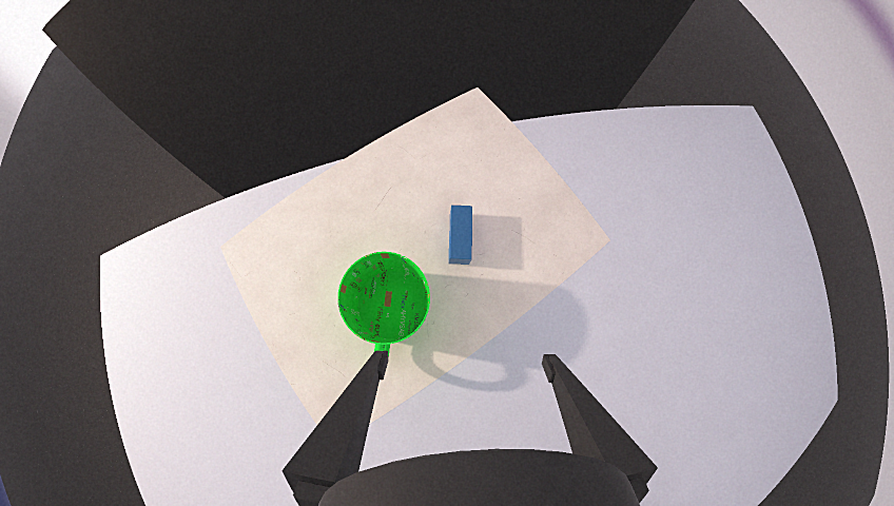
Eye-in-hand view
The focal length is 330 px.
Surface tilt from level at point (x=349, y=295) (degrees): 87
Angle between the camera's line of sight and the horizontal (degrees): 75
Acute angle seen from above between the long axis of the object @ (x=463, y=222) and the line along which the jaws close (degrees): 90
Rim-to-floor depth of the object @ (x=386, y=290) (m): 0.074
